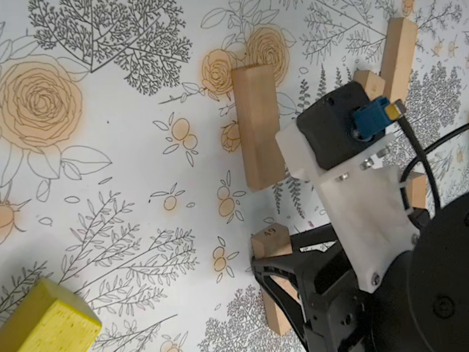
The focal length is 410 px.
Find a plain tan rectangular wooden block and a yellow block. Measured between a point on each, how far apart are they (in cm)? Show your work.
Plain tan rectangular wooden block: at (257, 111), depth: about 26.2 cm
Yellow block: at (46, 335), depth: about 18.4 cm
Difference across the image: about 14.2 cm
Depth difference = 26.2 - 18.4 = 7.8 cm
Distance = sqrt(difference across the image^2 + depth difference^2) = sqrt(14.2^2 + 7.8^2) = 16.2 cm
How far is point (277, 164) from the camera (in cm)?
27.9
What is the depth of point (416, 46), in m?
0.361
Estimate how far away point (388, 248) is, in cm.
21.6
